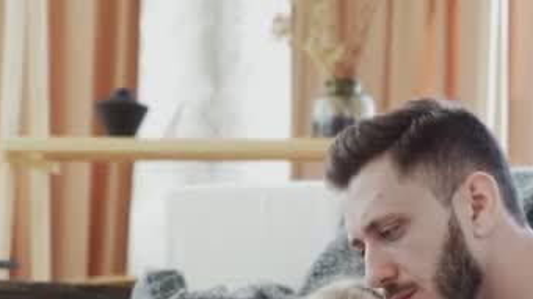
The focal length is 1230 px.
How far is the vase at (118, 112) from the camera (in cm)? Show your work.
Edges: (95, 110), (147, 110)
Real span ~ 11.6 cm
Span in pixels = 147 - 95 = 52 px
Depth = focal length * real span / span in pixels = 1230 * 11.6 / 52 = 274.4 cm
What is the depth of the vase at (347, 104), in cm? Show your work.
Edges: (311, 110), (376, 110)
Real span ~ 13.6 cm
Span in pixels = 376 - 311 = 65 px
Depth = focal length * real span / span in pixels = 1230 * 13.6 / 65 = 257.4 cm
